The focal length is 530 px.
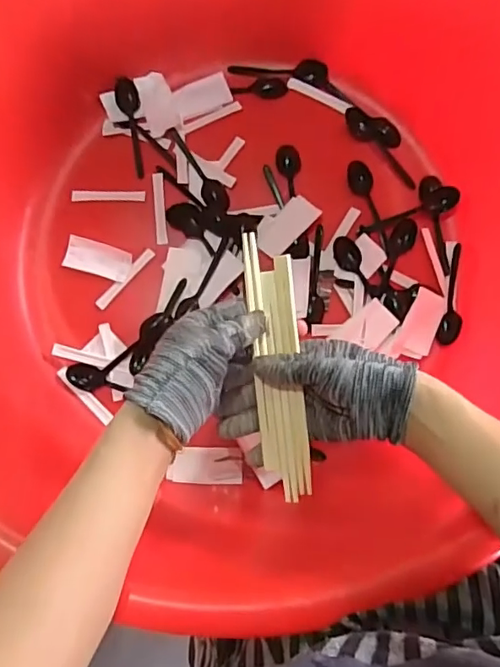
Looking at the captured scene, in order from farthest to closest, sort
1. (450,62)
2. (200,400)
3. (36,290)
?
(36,290) > (450,62) > (200,400)

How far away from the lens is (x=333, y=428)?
16.58 inches

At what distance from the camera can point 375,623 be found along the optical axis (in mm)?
344

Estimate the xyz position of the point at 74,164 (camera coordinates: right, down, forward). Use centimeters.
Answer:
(-21.6, -20.9, 65.6)

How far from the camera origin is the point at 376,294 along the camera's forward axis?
61.7cm

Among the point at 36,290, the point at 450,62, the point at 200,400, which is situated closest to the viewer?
the point at 200,400

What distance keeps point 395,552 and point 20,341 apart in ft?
1.554

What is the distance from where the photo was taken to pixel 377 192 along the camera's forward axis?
2.096ft

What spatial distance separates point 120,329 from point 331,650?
1.464ft

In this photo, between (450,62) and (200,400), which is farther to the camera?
(450,62)

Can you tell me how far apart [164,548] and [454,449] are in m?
0.287

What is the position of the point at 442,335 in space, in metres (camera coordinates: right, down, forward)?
(0.222, 0.002, 0.611)

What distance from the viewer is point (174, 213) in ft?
2.104

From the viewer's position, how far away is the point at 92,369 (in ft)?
1.991

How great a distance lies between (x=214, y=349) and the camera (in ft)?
1.238

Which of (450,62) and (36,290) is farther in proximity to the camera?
(36,290)

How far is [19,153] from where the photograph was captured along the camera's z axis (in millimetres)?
612

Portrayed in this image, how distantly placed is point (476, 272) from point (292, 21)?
368 mm

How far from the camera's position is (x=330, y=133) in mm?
650

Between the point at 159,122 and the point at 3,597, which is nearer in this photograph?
the point at 3,597

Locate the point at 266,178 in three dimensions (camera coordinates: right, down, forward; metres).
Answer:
(0.020, -0.188, 0.646)

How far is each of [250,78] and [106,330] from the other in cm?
36.4

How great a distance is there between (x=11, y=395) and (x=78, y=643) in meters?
0.362
